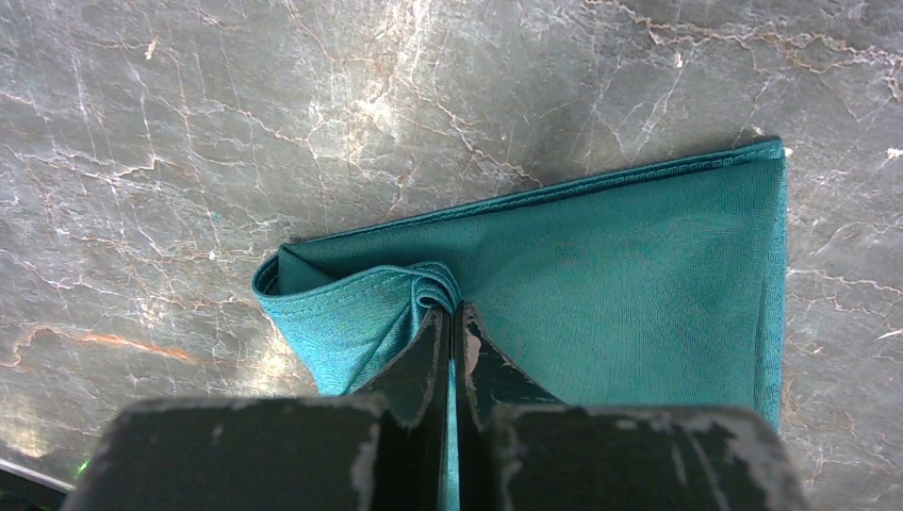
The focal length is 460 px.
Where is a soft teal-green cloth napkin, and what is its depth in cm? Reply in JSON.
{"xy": [616, 268], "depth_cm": 14.5}
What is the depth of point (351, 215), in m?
0.156
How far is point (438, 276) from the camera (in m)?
0.149
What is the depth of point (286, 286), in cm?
16.1
